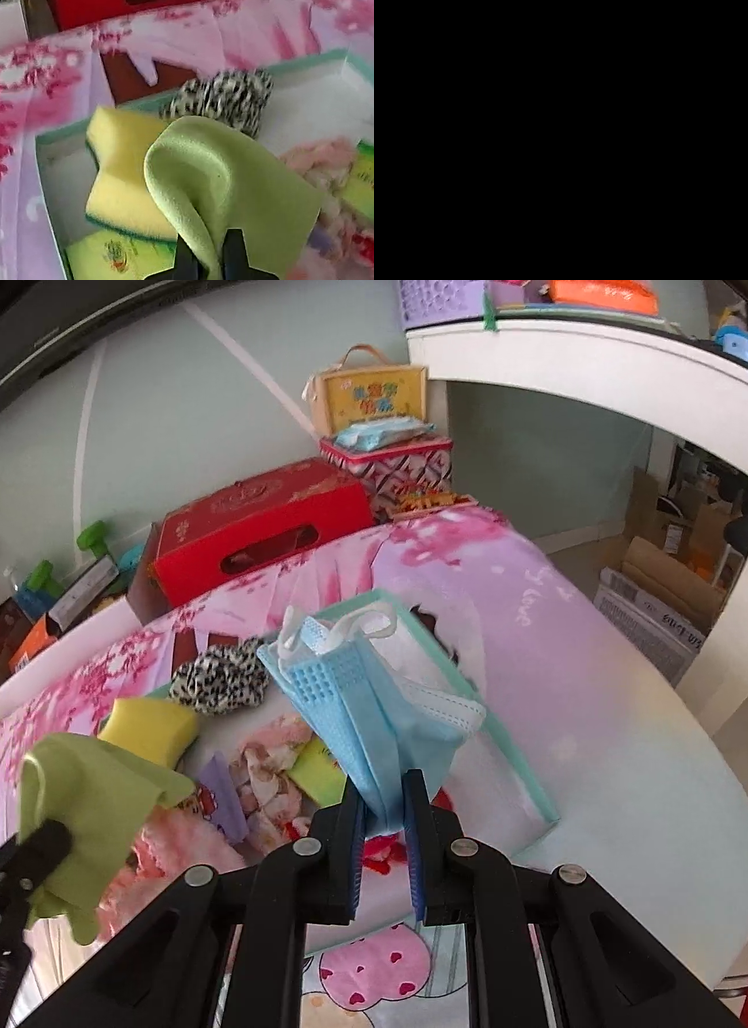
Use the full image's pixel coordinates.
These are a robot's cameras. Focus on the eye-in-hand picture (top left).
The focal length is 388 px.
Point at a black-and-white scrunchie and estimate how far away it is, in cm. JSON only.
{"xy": [222, 97], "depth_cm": 26.0}
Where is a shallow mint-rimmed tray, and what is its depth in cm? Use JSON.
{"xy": [358, 62], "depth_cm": 34.1}
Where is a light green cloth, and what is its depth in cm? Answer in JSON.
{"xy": [225, 182], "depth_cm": 11.6}
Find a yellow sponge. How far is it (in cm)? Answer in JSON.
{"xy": [118, 175], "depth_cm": 17.6}
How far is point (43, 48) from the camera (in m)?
0.366
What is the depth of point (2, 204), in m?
0.248
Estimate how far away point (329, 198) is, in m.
0.220
